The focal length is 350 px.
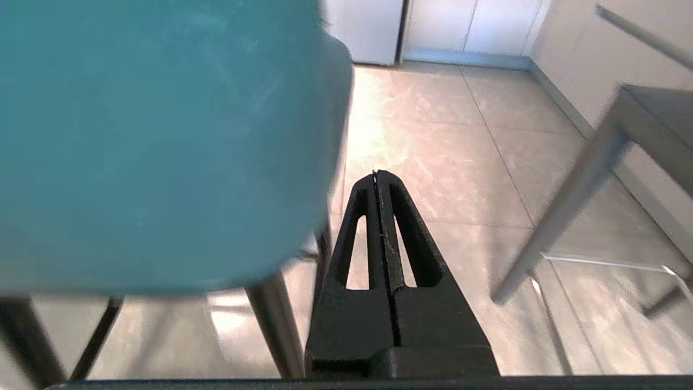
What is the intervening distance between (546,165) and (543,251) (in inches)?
30.75

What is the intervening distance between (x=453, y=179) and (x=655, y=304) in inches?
26.02

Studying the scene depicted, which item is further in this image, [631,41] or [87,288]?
[631,41]

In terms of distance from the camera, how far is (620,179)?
4.388ft

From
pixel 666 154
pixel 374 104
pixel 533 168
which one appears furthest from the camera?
pixel 374 104

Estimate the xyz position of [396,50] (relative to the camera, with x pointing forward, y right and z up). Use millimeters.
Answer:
(1902, 264, 792)

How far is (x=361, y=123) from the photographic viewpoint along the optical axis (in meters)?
1.54

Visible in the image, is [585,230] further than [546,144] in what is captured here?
No

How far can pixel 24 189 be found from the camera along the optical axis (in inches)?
5.98

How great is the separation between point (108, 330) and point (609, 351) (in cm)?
107.7

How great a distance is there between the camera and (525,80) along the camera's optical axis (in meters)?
1.95

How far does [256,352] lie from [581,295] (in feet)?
2.82

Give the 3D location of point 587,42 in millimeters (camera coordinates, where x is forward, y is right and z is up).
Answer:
(1522, 1052, 672)

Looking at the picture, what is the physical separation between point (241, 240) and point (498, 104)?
1.78 meters

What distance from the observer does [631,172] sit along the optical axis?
4.135 ft

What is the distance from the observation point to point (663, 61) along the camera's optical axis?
1.14 meters

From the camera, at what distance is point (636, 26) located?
4.115 feet

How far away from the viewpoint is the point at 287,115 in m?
0.18

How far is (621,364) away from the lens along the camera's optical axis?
0.81 meters

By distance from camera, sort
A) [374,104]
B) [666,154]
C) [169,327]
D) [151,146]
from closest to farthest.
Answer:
[151,146] < [666,154] < [169,327] < [374,104]

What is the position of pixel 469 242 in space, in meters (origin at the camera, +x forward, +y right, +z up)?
(1.060, 0.368, -0.142)

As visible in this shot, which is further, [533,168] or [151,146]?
[533,168]

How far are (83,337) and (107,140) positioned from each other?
0.82 metres
